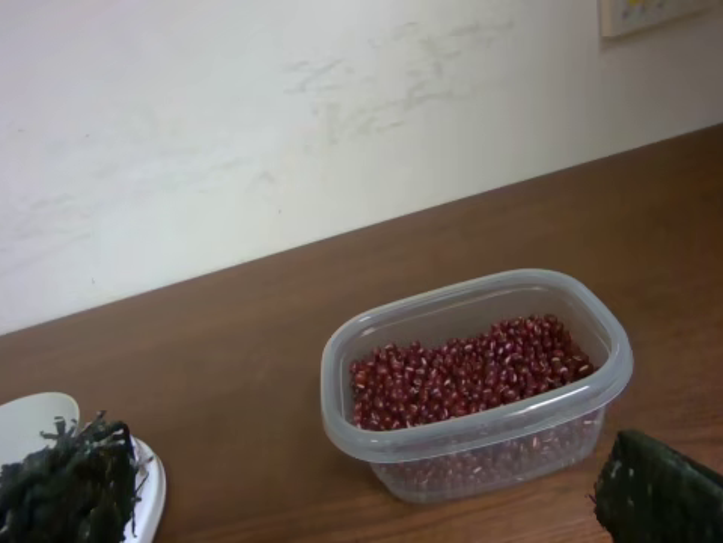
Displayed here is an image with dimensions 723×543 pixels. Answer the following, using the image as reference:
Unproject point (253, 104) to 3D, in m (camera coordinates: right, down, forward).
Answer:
(-0.122, -0.190, 0.559)

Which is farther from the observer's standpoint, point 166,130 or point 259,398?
point 166,130

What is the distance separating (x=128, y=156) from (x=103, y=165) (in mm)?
33

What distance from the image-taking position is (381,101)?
1.858ft

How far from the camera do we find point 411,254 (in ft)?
1.757

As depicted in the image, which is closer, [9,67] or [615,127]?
[9,67]

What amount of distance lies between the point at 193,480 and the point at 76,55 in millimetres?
458

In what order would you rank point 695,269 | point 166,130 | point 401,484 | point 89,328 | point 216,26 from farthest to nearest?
point 89,328 → point 166,130 → point 216,26 → point 695,269 → point 401,484

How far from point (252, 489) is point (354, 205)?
0.382 metres

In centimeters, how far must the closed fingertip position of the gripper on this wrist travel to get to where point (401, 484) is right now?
18.2

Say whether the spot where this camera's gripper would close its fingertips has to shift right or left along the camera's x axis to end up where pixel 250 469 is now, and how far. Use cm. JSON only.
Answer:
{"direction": "left", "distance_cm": 7.7}

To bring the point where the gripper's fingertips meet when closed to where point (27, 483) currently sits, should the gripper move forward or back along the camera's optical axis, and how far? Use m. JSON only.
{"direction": "back", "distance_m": 0.027}

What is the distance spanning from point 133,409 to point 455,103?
0.468 metres

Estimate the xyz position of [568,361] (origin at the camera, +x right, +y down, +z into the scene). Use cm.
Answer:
(11.8, 5.1, 27.5)

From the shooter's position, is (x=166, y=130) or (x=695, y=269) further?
(x=166, y=130)

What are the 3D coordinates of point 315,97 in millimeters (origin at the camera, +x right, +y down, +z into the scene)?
(-52, -199, 559)

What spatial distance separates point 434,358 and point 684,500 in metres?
0.238

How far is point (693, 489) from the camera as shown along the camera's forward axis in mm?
70

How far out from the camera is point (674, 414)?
0.276m

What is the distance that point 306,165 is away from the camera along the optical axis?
594mm

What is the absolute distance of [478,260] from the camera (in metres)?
0.486

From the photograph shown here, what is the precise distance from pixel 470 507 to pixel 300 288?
1.051 ft

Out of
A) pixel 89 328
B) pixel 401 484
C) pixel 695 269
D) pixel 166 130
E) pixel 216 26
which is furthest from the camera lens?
pixel 89 328

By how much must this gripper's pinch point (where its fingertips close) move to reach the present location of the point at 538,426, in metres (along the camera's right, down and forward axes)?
(0.077, 0.035, 0.122)

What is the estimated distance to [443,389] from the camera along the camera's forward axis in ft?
0.925

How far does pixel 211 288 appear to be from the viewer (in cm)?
60.4

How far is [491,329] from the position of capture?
0.313 meters
